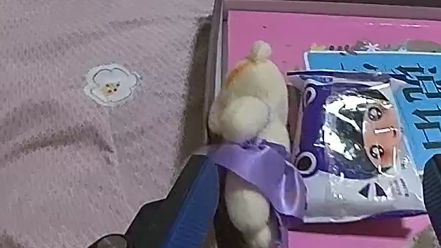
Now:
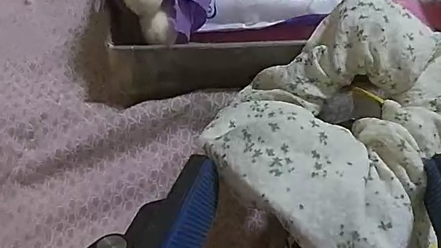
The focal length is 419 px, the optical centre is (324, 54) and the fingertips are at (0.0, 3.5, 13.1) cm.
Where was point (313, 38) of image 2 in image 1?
out of view
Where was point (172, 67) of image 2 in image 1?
out of view
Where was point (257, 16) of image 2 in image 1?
[344, 211]
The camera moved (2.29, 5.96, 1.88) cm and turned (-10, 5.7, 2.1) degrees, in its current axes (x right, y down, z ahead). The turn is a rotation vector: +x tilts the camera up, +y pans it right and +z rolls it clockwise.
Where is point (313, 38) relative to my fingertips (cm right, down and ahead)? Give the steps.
Same point in image 1: out of view, so can't triangulate
Depth by eye ≈ 14.5 cm
Right of the camera = (x − centre x) × depth ÷ focal length = (313 − 324) × 14.5 ÷ 419 = -0.4 cm
Down from the camera = (y − centre y) × depth ÷ focal length = (38 − 54) × 14.5 ÷ 419 = -0.6 cm
Offset = (right, down, depth) − fingertips = (-0.4, -0.6, 14.5) − (0.0, 3.5, 13.1) = (-0.4, -4.1, 1.4) cm
Is that point where the fingertips would close? no
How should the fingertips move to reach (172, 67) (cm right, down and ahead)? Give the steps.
Same point in image 1: out of view, so can't triangulate
Depth by eye ≈ 15.3 cm
Right of the camera ≈ -5.8 cm
Down from the camera ≈ 0.5 cm
Offset = (right, down, depth) − fingertips = (-5.8, 0.5, 15.3) − (0.0, 3.5, 13.1) = (-5.8, -3.0, 2.2) cm
Is that point where the fingertips would close? no
